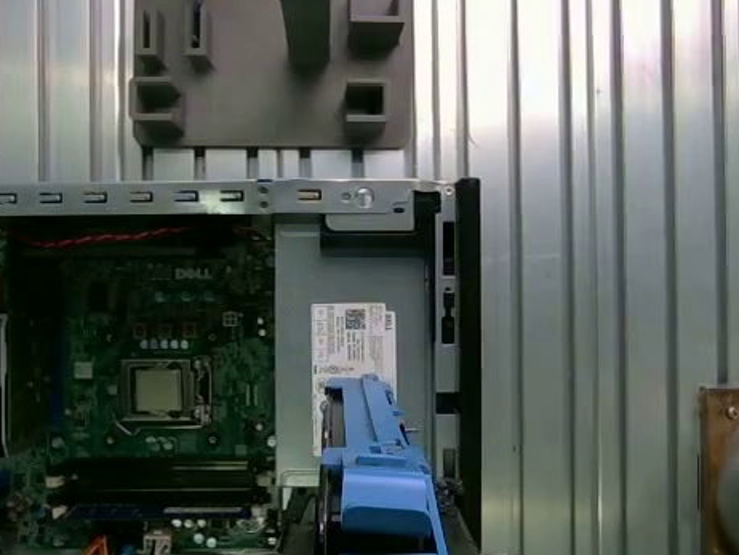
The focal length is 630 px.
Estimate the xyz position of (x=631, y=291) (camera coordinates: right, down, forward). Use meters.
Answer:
(0.199, 0.011, 0.492)

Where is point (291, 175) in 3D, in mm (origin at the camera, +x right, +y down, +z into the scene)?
(-59, -77, 475)

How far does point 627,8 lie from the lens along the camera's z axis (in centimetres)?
49.1

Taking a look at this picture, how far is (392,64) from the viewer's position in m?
0.475

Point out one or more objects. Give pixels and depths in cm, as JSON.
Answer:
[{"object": "blue bracket", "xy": [375, 507], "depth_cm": 11.5}]

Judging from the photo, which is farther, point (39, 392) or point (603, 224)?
point (603, 224)

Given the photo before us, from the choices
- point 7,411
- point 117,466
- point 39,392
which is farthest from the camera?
point 117,466

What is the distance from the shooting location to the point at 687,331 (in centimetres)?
49.4

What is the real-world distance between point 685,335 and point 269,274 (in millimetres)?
319

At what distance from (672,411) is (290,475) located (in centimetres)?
32.3

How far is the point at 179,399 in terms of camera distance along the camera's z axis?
0.449 m

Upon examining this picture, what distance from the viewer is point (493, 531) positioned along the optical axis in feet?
1.591

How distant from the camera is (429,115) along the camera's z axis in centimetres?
48.1

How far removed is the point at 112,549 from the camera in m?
0.426

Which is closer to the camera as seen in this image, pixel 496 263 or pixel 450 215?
pixel 450 215

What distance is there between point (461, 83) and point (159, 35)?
22.6 centimetres

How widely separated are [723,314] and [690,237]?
64 mm

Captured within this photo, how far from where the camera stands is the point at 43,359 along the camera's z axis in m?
0.419
